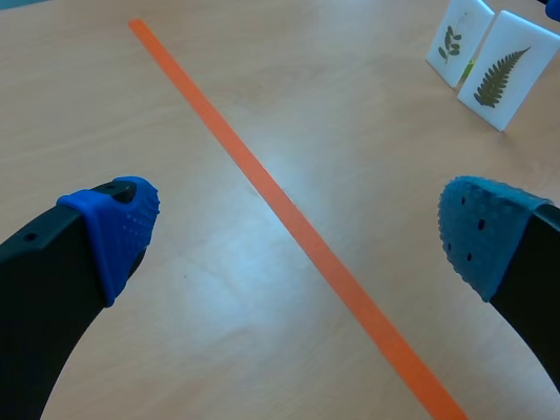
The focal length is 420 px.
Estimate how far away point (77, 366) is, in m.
0.267
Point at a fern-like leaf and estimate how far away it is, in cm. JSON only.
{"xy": [490, 91], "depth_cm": 43.6}
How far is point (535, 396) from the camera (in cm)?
27.5
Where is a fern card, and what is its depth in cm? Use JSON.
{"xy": [518, 49], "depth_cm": 39.8}
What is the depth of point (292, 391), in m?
0.268
